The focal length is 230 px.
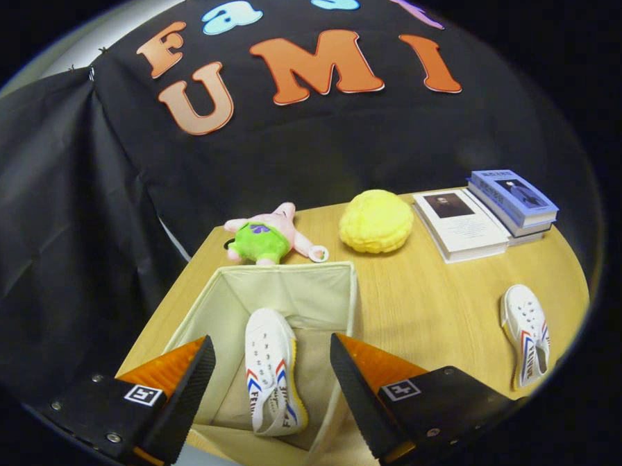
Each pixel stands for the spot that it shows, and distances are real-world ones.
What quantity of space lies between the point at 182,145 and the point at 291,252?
0.634 m

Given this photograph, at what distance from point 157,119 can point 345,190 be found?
0.781 metres

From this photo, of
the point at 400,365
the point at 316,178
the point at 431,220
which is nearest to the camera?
the point at 400,365

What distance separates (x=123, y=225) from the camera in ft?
2.224

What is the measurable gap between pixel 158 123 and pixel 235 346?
903 millimetres

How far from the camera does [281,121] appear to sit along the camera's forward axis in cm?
64.3

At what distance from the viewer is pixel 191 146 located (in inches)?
27.83

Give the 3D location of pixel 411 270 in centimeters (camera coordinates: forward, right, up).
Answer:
(40.9, 19.8, -8.0)

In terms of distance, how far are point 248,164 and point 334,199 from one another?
0.332 m

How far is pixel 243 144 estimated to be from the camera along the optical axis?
0.700 m

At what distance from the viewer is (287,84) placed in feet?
1.831

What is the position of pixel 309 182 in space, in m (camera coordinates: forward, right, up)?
(0.771, -0.002, 0.202)

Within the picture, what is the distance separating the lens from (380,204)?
1.463 feet

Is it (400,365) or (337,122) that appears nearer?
(400,365)

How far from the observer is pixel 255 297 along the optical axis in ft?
0.995

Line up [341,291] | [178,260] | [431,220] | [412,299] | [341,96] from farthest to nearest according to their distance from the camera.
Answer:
1. [178,260]
2. [341,96]
3. [431,220]
4. [412,299]
5. [341,291]

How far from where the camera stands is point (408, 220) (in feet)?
1.405

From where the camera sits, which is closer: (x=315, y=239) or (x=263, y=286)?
(x=263, y=286)

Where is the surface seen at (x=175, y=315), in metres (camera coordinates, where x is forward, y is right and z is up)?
(0.455, -0.329, -0.234)

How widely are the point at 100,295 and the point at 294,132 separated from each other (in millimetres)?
968

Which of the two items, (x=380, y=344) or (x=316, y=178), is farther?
(x=316, y=178)

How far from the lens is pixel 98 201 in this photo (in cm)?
57.9

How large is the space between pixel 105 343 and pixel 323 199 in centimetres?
105.6
